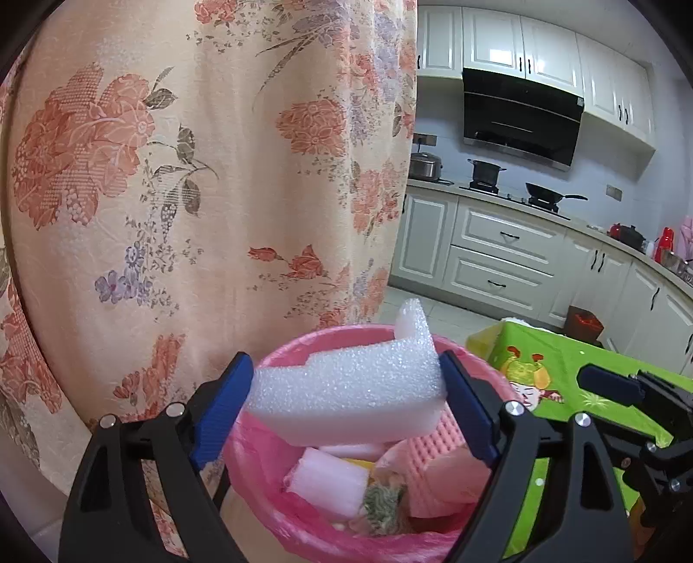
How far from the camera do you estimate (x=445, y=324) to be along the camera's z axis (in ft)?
5.166

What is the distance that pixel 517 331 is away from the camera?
1.378 ft

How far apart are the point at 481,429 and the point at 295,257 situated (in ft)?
0.874

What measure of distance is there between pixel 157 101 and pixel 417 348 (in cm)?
22.0

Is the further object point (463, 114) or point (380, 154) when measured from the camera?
point (463, 114)

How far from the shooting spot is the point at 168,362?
182 mm

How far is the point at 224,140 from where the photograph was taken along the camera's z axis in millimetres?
193

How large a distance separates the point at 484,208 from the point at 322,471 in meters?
1.664

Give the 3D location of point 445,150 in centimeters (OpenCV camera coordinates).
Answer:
(82.0, -110.9, 188.5)

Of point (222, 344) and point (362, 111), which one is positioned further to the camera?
point (362, 111)

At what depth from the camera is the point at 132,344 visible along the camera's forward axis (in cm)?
13.7

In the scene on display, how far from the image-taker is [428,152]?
6.446ft

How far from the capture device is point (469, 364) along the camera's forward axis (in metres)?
0.241

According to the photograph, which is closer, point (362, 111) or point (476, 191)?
point (362, 111)

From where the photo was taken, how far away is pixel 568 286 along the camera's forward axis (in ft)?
4.184

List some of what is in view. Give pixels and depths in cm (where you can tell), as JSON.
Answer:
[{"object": "pink-lined bin", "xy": [303, 520]}, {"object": "floral curtain", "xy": [195, 173], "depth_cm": 18.2}]

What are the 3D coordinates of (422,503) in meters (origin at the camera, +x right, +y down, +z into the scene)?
(0.063, 0.176, 0.156)

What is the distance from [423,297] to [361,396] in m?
1.851
